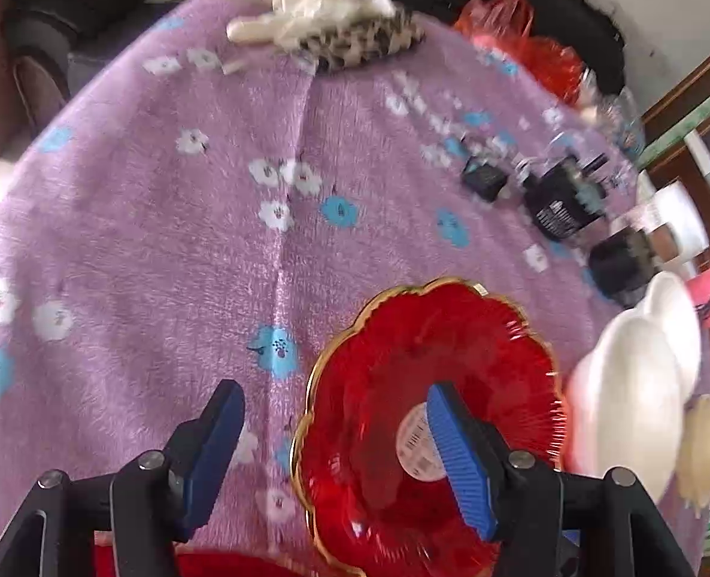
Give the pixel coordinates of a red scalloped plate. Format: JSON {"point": [397, 365]}
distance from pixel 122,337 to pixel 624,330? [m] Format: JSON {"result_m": 0.297}
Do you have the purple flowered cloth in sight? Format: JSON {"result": true}
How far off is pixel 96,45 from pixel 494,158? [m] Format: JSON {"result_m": 0.962}
